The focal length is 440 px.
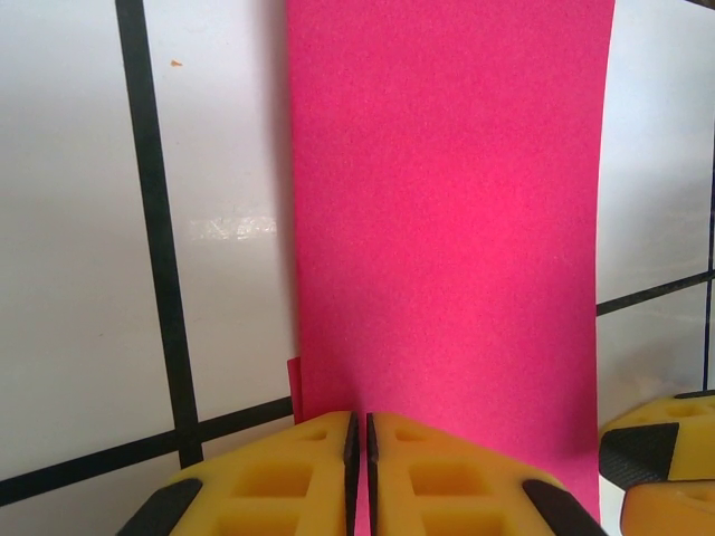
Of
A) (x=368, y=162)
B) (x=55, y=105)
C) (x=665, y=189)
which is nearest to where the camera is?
(x=55, y=105)

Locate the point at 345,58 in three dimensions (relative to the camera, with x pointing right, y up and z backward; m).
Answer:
(-0.002, 0.041, -0.085)

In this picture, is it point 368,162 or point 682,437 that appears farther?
point 682,437

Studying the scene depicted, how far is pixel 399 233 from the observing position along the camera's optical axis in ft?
0.32

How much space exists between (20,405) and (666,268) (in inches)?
7.38

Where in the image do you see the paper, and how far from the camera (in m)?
(447, 201), 0.102 m

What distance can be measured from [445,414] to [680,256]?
120 millimetres

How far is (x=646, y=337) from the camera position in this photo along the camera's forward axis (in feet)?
0.51

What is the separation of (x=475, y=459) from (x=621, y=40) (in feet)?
0.43

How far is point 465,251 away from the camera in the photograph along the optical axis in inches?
4.18

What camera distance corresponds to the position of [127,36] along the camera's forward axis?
2.66 inches

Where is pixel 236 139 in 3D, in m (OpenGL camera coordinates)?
(-0.021, 0.023, -0.077)

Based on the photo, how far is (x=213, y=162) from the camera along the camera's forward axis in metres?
0.08

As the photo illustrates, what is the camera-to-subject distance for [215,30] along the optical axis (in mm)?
74

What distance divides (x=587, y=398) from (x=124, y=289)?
13.2 centimetres

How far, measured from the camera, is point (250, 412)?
0.08 metres

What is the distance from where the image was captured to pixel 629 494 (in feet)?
0.36

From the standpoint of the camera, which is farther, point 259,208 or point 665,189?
point 665,189
